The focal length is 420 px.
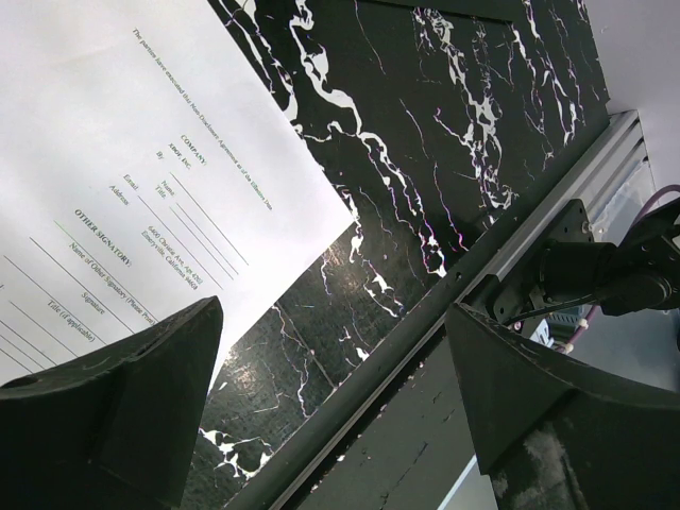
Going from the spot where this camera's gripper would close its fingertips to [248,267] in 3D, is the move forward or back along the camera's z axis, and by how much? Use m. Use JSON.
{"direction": "forward", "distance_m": 0.114}

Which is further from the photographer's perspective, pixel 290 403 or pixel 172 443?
pixel 290 403

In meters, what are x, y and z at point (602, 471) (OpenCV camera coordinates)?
(0.041, 0.034, 0.065)

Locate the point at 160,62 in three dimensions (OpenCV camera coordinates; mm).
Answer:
(-102, -111, 231)

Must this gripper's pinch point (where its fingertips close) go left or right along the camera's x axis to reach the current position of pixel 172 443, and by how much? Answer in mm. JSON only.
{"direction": "left", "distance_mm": 41}

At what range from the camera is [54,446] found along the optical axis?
6.2 centimetres

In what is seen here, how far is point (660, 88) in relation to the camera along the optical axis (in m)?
0.54

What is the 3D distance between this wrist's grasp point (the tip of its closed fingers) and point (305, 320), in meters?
0.14

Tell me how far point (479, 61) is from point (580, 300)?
245 mm

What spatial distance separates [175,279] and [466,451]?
30.4cm

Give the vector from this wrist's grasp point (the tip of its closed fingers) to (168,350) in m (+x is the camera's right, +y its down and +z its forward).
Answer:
(-0.041, 0.003, -0.048)

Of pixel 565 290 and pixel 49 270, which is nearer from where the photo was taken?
pixel 49 270

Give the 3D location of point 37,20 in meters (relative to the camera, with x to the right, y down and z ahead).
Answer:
(-0.148, -0.116, 0.200)

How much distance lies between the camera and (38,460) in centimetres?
6.0

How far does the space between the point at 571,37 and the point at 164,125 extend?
472 mm

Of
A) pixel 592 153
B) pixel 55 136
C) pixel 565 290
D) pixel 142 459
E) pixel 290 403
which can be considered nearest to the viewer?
pixel 142 459

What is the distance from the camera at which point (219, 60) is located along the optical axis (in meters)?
0.25

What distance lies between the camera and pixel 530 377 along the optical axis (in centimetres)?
8.7

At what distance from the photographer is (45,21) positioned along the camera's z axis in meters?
0.20

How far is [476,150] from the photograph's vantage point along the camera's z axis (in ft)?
1.26

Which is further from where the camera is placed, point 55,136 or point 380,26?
point 380,26

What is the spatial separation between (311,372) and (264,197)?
12.6 centimetres

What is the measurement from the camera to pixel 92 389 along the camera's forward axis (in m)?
0.07

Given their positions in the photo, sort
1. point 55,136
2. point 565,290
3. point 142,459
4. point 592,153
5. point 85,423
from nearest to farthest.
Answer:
point 85,423
point 142,459
point 55,136
point 565,290
point 592,153

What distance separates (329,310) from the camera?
29.9cm

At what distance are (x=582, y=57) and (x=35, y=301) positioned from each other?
58.5cm

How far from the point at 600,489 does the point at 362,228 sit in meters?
0.26
